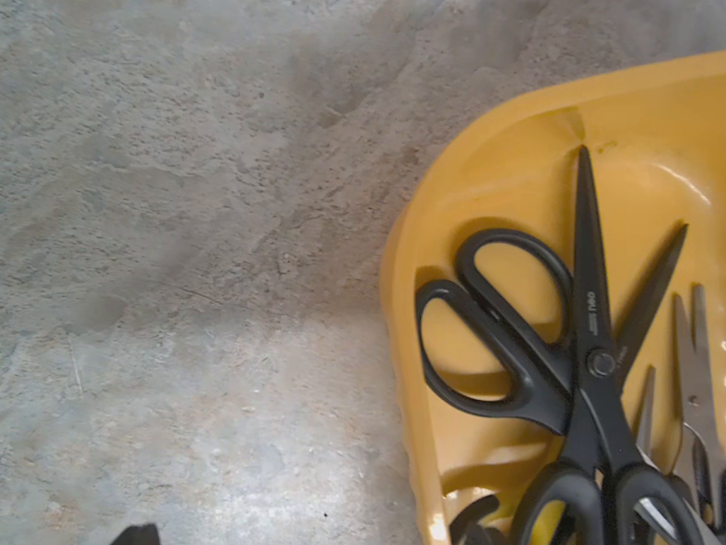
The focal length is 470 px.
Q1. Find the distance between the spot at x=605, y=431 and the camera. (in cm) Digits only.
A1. 18.0

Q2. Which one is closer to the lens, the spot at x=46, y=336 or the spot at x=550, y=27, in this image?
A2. spot at x=46, y=336

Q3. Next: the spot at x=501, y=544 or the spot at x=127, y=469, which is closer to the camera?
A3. spot at x=501, y=544

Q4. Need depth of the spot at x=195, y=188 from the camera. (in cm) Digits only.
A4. 16.9

